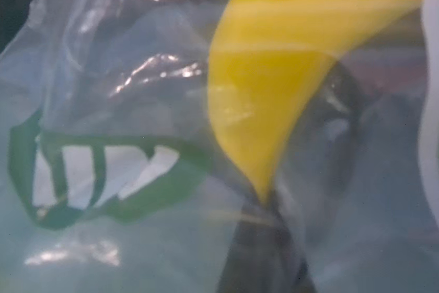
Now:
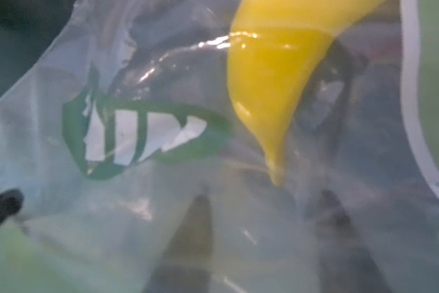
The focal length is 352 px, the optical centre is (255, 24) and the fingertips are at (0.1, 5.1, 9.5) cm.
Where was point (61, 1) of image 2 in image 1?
out of view
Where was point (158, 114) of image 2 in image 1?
[118, 147]
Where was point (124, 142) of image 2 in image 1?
[80, 182]
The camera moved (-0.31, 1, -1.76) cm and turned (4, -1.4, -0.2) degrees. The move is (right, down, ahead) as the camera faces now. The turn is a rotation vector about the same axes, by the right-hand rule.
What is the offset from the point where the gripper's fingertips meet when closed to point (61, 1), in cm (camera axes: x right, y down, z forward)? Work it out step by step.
In image 1: out of view, so can't triangulate
Estimated depth ≈ 14.9 cm
Right of the camera = (x − centre x) × depth / focal length = (61 − 255) × 14.9 / 352 = -8.2 cm
Down from the camera = (y − centre y) × depth / focal length = (1 − 24) × 14.9 / 352 = -1.0 cm
From the fingertips = (right, down, depth) − fingertips = (-8.2, -1.0, 14.9) − (0.1, 5.1, 9.5) = (-8.3, -6.1, 5.4) cm
If I closed now, would that point be between the fingertips? no
